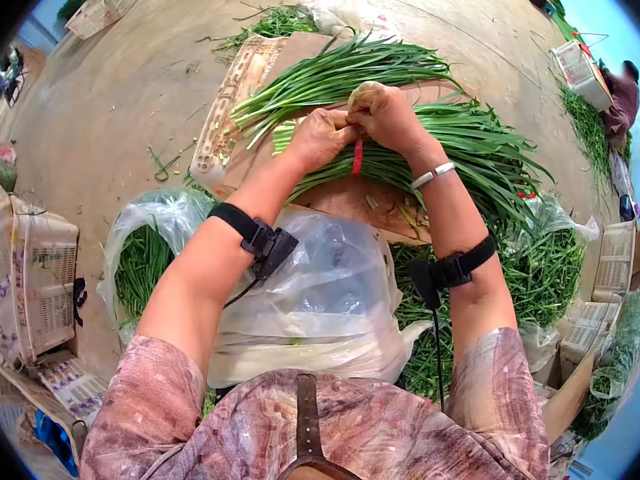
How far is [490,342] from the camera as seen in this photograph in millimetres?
173

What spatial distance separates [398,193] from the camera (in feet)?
1.301

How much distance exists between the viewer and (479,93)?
810mm

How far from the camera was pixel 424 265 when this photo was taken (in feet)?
0.940

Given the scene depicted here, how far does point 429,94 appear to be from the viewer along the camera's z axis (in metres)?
0.409

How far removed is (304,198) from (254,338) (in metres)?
0.239

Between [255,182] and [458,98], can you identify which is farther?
[458,98]

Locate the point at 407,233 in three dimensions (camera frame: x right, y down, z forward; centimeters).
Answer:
(15.0, -1.1, 40.6)

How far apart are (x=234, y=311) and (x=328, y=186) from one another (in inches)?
9.99

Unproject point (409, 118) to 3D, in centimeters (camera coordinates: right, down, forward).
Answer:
(10.2, -14.0, 24.4)

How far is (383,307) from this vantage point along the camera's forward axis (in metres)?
0.373

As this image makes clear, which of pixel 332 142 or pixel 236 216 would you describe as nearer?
pixel 236 216

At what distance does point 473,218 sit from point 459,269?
0.059 metres

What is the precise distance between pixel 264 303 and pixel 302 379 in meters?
0.132

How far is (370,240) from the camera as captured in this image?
14.93 inches

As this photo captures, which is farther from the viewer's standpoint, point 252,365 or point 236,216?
point 252,365

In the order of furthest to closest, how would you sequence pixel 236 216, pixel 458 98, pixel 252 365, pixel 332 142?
pixel 458 98, pixel 252 365, pixel 332 142, pixel 236 216

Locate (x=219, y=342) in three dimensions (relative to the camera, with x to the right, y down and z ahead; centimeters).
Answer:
(-17.1, 17.2, 36.4)

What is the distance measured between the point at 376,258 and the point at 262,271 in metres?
0.176

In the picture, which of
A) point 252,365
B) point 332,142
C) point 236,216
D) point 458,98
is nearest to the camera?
point 236,216

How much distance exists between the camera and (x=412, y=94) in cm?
41.0

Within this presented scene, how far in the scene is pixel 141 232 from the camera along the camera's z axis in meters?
0.669

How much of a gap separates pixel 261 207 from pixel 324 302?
0.169m
